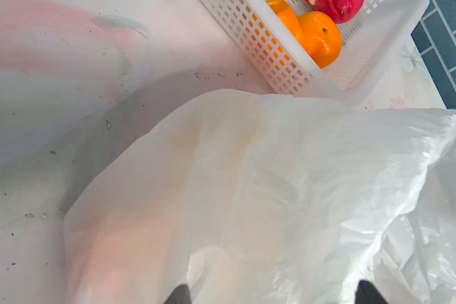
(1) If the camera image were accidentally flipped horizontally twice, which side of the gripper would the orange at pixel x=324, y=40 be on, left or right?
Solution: right
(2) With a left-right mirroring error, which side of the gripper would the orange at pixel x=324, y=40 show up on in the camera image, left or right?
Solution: left
